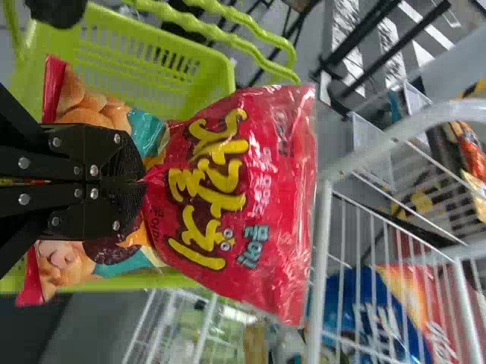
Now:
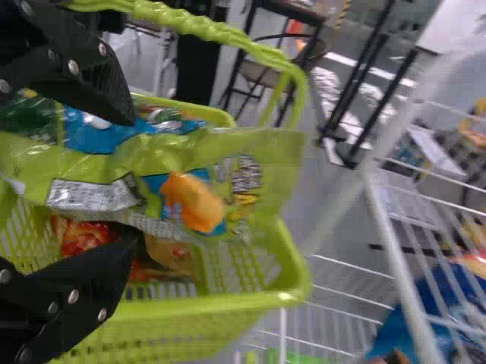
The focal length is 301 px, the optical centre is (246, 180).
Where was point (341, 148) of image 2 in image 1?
[334, 87]
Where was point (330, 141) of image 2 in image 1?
[326, 76]
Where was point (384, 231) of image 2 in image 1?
[318, 246]
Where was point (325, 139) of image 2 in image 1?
[322, 73]
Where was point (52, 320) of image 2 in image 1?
on the gripper
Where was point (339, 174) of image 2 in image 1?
[324, 114]
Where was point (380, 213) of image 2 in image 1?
[321, 226]
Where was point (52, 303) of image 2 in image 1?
on the gripper
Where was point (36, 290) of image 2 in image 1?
on the gripper
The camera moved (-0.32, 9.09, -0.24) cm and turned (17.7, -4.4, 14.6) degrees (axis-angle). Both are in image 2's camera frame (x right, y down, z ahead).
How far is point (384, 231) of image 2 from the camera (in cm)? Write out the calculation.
Match in image 1: (318, 246)
Lens distortion: small
Corrected for the turn = (318, 246) rotated by (-17.7, 4.4, -14.6) degrees = (383, 328)
Disparity in y = 328 - 231 = 97 px
Pixels from centre = 328 - 180 = 148 px
Depth = (focal length · move down - pixels from centre · move ahead) / disparity = (301 · 9.09 - 148 · (-0.24)) / 97 = (2736.09 - (-35.52)) / 97 = 2771.61 / 97 = 28.6 cm
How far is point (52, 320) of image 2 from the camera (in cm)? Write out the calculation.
Match in image 1: it moves with the camera, so can't triangulate
Estimated depth ≈ 10.5 cm
